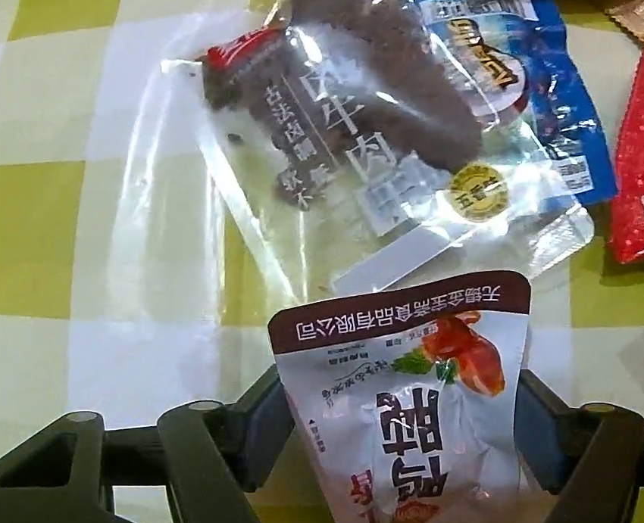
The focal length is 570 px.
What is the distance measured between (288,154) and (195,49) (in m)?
0.060

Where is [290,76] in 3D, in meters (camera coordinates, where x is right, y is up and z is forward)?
(-0.011, 0.056, 0.166)

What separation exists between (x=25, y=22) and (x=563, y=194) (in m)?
0.222

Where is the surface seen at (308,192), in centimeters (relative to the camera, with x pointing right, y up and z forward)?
(-0.4, 2.1, 17.3)

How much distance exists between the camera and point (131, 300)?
0.178 metres

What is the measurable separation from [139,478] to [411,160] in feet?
0.375

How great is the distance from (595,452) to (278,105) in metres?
0.132

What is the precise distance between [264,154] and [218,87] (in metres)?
0.029

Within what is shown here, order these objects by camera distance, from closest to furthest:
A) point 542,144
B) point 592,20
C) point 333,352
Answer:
point 333,352, point 542,144, point 592,20

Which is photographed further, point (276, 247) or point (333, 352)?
point (276, 247)

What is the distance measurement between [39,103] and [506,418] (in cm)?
19.6

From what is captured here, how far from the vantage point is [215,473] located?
8.1 centimetres

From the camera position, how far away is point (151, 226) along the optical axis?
7.15 inches

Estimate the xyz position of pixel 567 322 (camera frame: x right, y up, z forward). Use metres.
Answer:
(0.076, -0.019, 0.164)

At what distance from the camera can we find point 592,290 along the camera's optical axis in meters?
0.165

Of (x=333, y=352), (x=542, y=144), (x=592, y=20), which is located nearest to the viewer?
(x=333, y=352)

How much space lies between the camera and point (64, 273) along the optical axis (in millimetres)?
182

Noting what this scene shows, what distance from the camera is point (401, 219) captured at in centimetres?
16.6

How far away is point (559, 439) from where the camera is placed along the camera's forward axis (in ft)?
0.328

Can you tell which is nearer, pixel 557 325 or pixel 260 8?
pixel 557 325

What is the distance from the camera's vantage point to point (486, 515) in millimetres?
144

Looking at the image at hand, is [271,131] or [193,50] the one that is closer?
[271,131]

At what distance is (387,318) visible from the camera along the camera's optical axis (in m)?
0.137
